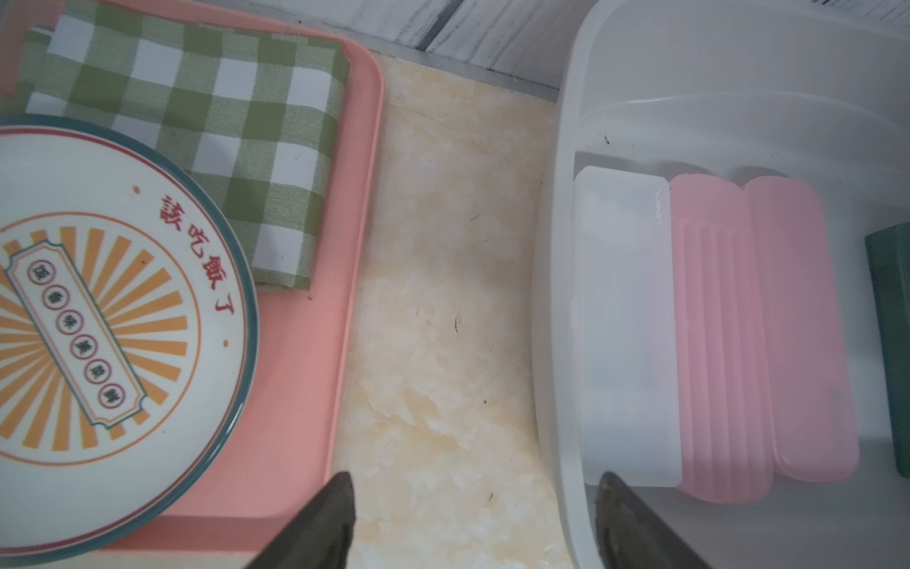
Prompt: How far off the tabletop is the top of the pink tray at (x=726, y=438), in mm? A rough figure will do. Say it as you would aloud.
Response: Twenty-five millimetres

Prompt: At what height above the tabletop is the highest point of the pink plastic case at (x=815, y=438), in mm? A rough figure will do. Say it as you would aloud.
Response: Twenty-one millimetres

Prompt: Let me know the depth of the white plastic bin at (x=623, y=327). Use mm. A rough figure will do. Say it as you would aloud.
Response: Two hundred eight millimetres

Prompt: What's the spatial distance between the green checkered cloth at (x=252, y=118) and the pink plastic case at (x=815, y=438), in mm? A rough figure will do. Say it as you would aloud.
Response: Four hundred thirty-five millimetres

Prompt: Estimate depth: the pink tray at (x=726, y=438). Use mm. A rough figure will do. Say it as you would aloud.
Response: Two hundred ten millimetres

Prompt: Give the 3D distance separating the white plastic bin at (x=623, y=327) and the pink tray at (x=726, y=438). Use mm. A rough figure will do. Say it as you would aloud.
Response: Ninety-eight millimetres

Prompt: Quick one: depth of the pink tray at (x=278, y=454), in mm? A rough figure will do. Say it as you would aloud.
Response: One hundred eighty-eight millimetres

